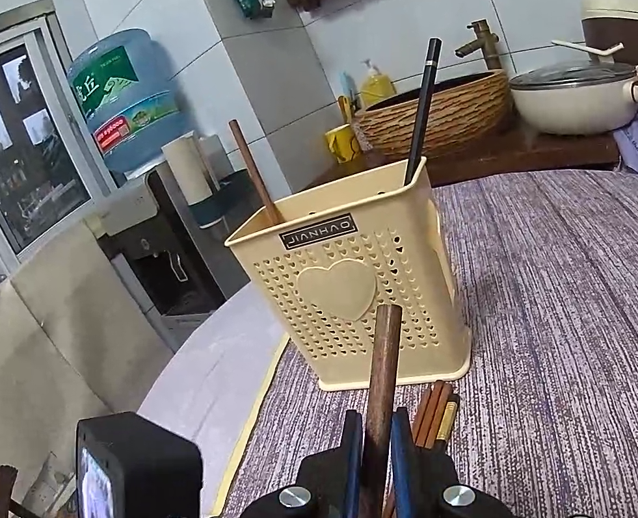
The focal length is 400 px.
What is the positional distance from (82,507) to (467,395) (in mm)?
251

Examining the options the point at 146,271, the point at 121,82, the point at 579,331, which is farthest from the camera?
the point at 146,271

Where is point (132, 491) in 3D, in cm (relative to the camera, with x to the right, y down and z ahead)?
(-5.6, 6.2, 9.1)

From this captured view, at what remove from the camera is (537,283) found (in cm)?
33.1

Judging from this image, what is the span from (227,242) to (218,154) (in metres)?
0.89

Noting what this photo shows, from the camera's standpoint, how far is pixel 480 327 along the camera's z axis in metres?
0.32

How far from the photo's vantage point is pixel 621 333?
0.23m

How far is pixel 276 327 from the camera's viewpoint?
473 millimetres

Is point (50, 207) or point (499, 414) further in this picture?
point (50, 207)

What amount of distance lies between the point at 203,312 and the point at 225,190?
0.35m

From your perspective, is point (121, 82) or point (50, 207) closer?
point (121, 82)

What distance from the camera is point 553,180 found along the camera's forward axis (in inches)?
20.00

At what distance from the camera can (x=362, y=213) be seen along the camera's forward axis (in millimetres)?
234

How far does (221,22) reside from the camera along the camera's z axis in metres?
0.91

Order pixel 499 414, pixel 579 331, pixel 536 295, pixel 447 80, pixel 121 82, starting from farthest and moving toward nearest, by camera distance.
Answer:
pixel 447 80 > pixel 121 82 > pixel 536 295 > pixel 579 331 > pixel 499 414

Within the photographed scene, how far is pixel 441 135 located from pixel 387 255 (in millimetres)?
637

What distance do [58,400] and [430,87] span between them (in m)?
1.17

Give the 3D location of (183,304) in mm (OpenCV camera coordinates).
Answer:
(-411, 125, 1152)

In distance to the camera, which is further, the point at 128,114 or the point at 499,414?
the point at 128,114

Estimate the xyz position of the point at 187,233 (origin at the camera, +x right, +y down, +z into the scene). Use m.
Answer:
(-0.335, -0.073, 0.983)

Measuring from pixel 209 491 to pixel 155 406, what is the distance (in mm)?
196

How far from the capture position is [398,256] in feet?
0.79

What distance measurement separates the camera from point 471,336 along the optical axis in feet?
1.02
